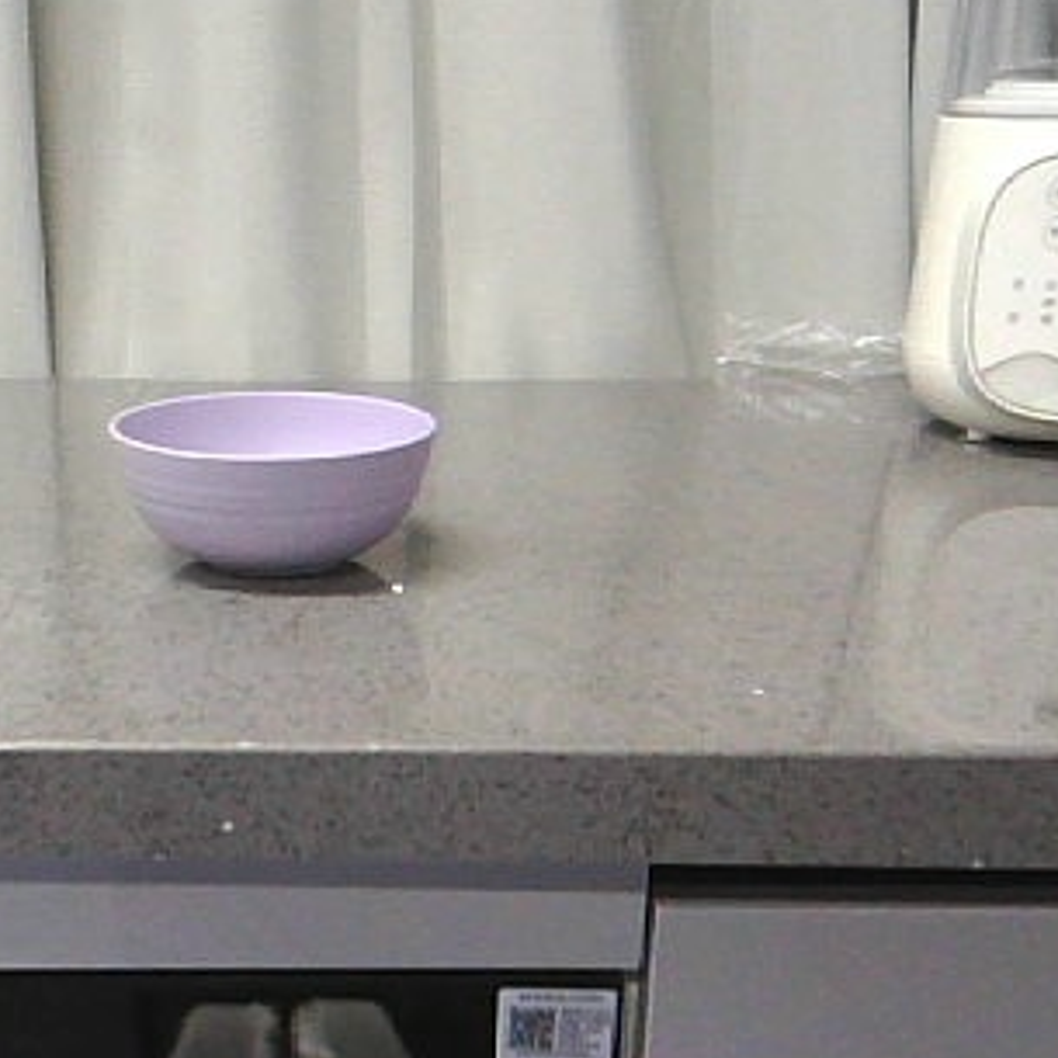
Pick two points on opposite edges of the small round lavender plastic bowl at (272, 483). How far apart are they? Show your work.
Physical size ≈ 11.4 cm
Edge pixels: (130, 483), (417, 483)
Apparent size = 417 - 130 = 287 px
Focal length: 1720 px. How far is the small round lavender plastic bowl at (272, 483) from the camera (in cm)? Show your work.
Distance from the camera = focal length * physical size / apparent size = 1720 * 11.4 / 287 = 68.3 cm
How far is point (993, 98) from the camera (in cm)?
88.5
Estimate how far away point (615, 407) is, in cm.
102.4
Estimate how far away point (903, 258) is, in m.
1.11
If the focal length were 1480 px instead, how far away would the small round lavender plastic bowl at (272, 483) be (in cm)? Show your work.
Distance from the camera = focal length * physical size / apparent size = 1480 * 11.4 / 287 = 58.8 cm
